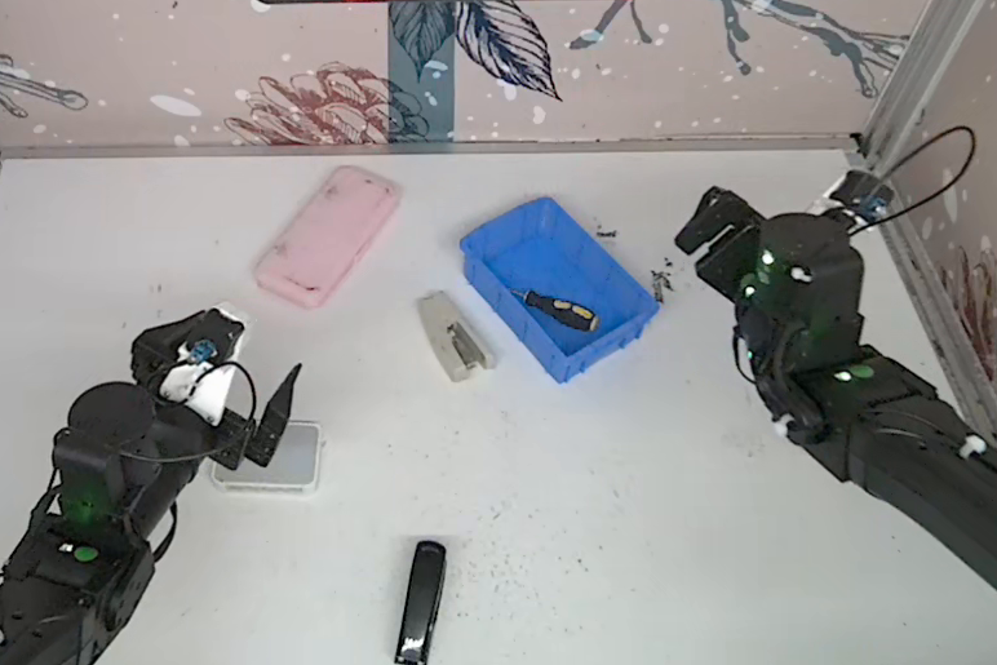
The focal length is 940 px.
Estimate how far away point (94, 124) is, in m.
1.243
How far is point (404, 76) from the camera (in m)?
1.197
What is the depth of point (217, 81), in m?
1.200
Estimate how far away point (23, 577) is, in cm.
60.6
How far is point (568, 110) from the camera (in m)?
1.242
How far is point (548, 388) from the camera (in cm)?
101.4
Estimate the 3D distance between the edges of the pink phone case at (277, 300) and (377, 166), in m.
0.223
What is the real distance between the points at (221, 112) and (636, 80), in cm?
54.0
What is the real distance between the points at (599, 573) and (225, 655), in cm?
35.3
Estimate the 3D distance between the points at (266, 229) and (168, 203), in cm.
14.2
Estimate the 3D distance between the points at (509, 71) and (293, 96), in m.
0.280
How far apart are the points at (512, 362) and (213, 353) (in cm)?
43.9
